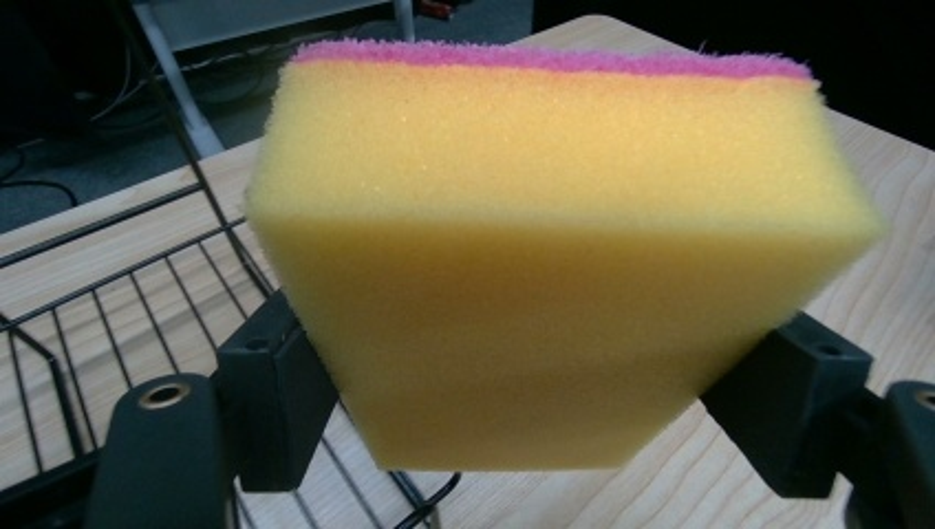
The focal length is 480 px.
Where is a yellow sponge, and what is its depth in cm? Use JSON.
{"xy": [552, 252], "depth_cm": 4.9}
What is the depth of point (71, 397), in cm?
23.7
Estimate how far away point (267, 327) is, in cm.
7.2
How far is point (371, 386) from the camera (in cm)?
7.9
